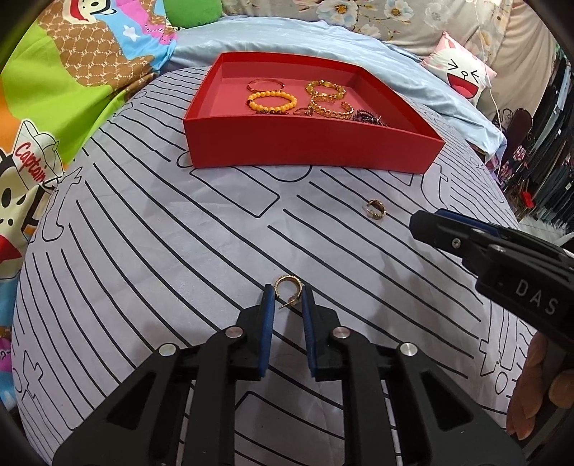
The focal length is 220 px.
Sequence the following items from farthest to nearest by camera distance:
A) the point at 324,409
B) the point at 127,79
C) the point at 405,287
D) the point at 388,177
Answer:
the point at 127,79
the point at 388,177
the point at 405,287
the point at 324,409

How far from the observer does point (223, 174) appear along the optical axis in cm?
17.1

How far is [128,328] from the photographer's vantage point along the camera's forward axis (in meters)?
0.10

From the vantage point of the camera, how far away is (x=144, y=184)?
156mm

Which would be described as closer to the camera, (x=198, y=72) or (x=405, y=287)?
(x=405, y=287)

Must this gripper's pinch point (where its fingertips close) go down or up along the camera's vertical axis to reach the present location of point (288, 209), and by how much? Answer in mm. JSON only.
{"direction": "up", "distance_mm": 52}

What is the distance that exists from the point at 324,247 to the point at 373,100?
270 millimetres

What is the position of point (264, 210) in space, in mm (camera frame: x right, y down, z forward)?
(-16, -16, 158)

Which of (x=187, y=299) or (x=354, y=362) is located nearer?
(x=354, y=362)

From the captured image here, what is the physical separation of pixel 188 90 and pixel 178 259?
0.28 metres

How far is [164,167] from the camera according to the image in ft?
0.55

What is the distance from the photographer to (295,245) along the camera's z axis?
148 millimetres

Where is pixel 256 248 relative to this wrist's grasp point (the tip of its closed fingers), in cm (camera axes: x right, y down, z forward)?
(-2.0, -2.5, 1.2)

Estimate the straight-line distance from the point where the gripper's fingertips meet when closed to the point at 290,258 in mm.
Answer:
22

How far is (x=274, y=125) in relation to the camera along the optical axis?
0.14 metres

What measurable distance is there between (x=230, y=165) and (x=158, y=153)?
0.259 feet

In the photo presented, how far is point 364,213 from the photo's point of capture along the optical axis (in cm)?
17.0

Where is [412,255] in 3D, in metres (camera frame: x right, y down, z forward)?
(0.100, 0.018, 0.155)

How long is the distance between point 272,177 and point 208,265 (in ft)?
0.29

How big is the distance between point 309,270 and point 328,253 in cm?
1.9

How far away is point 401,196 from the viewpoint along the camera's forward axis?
0.19 metres

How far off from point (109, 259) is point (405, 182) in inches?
10.66

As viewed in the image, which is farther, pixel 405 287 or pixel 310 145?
pixel 310 145

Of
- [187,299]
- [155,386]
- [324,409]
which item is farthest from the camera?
[187,299]

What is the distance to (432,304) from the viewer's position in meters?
0.14

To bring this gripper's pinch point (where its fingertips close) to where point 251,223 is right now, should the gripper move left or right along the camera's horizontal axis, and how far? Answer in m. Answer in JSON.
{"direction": "left", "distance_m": 0.025}

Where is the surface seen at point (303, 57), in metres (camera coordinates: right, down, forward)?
(0.026, -0.284, 0.273)
